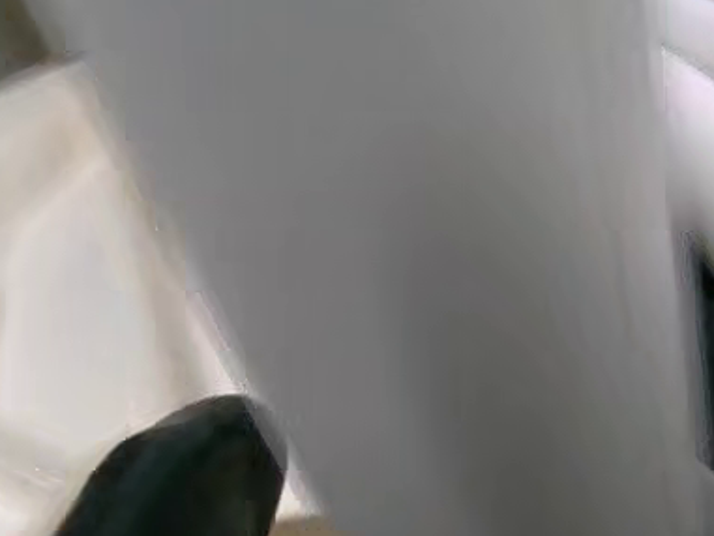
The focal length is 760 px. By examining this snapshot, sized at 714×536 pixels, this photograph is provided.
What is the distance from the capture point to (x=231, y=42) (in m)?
0.057

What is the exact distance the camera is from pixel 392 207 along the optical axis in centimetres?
5.8

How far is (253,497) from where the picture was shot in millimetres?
87

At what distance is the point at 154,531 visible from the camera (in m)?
0.069

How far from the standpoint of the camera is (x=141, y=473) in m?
0.076

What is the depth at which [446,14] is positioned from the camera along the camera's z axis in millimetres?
52

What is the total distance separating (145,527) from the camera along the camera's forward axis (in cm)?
6.9
